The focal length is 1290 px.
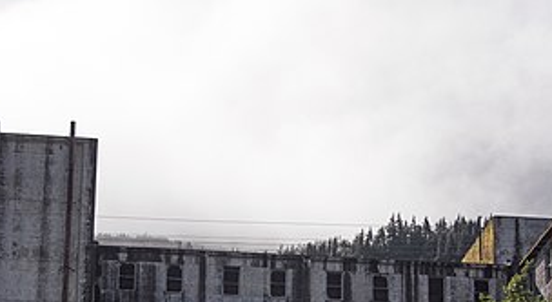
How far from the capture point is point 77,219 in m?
70.1

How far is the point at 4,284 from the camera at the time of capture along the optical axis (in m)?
68.4

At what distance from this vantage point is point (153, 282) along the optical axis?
242 feet

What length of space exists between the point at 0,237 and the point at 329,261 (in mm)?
19510

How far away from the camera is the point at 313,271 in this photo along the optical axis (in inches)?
2991

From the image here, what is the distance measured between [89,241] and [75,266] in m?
1.80

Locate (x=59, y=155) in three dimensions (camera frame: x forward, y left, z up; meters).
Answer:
(70.94, 11.93, -0.26)

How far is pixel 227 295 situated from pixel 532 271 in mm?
18927

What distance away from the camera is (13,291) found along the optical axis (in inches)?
2690

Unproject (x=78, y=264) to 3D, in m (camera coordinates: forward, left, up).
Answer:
(69.45, 10.65, -6.13)

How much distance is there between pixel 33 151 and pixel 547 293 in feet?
100

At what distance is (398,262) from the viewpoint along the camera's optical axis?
7680cm

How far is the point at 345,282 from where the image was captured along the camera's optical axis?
249ft

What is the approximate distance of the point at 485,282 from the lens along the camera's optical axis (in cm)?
7752

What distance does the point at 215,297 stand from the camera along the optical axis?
74376 millimetres

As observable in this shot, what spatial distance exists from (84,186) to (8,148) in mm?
4628

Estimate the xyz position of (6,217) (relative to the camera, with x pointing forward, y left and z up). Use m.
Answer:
(69.47, 14.55, -3.58)

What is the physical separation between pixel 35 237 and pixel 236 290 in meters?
12.4
